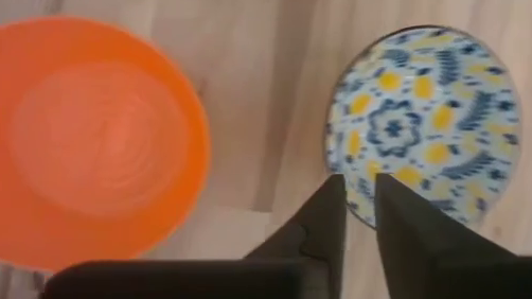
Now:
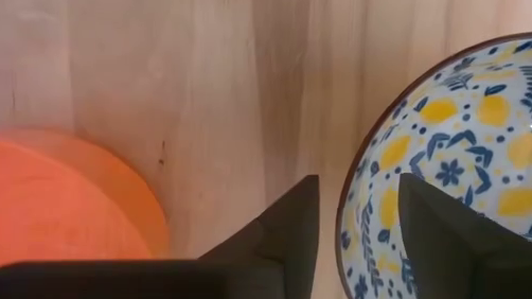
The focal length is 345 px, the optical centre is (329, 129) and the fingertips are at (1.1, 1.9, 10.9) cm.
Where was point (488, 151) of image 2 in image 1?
[418, 116]
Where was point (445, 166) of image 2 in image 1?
[390, 123]
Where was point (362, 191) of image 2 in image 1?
[340, 122]
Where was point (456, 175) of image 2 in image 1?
[397, 130]
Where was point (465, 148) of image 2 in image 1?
[404, 113]
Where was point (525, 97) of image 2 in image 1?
[439, 78]
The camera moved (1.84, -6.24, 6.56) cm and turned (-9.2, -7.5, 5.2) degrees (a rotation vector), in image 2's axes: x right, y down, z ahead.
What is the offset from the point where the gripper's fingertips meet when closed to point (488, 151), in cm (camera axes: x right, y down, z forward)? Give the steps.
Same point in image 1: (418, 116)
Lens distortion: small
With the camera's turn undone = (418, 116) rotated by (9.2, 7.5, -5.2) degrees = (466, 47)
Shift in y = 47 - 151 = -104 px
Pixels from centre = 47 - 129 = -82 px
Depth = (focal length × move down - pixels from centre × move ahead) / shift = (345 × (-6.24) - (-82) × 6.56) / (-104) = (-2152.8 - (-537.92)) / (-104) = -1614.88 / (-104) = 15.5 cm
Right of the camera = (x - centre x) × depth / focal length = (488 - 329) × 15.5 / 345 = 7.1 cm
Down from the camera = (y - centre y) × depth / focal length = (151 - 129) × 15.5 / 345 = 1.0 cm
From the fingertips = (right, down, depth) - fingertips = (7.1, 1.0, 15.5) - (1.1, 1.9, 10.9) = (6.0, -0.9, 4.6) cm
Between the fingers? no
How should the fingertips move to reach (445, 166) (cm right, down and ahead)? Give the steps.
Same point in image 1: (390, 123)
Lens distortion: small
With the camera's turn undone = (390, 123) rotated by (9.2, 7.5, -5.2) degrees = (436, 58)
Shift in y = 58 - 166 = -108 px
Pixels from centre = 58 - 129 = -71 px
Depth = (focal length × move down - pixels from centre × move ahead) / shift = (345 × (-6.24) - (-71) × 6.56) / (-108) = (-2152.8 - (-465.76)) / (-108) = -1687.04 / (-108) = 15.6 cm
Right of the camera = (x - centre x) × depth / focal length = (445 - 329) × 15.6 / 345 = 5.2 cm
Down from the camera = (y - centre y) × depth / focal length = (166 - 129) × 15.6 / 345 = 1.7 cm
From the fingertips = (right, down, depth) - fingertips = (5.2, 1.7, 15.6) - (1.1, 1.9, 10.9) = (4.1, -0.2, 4.7) cm
Between the fingers? no
